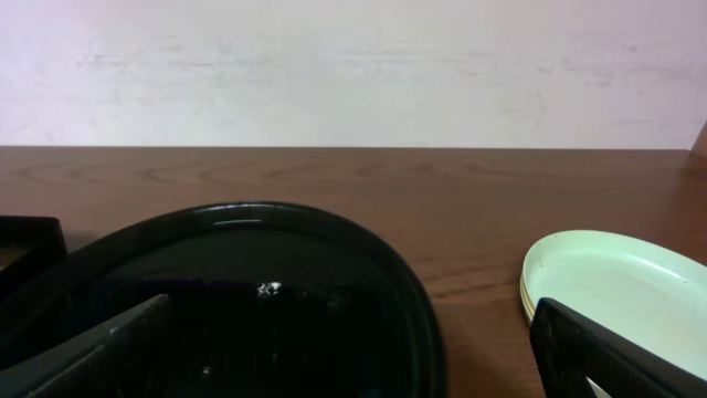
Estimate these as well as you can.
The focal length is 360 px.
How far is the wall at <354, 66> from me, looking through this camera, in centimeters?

Roughly 54.8 centimeters from the viewpoint.

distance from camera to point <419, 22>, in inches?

20.4 inches.

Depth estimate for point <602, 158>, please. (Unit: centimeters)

About 58.1 centimeters.

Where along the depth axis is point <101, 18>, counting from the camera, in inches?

20.4 inches.

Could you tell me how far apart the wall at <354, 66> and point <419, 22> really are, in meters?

I'd say 0.113 meters.

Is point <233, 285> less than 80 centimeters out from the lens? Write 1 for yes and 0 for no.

1

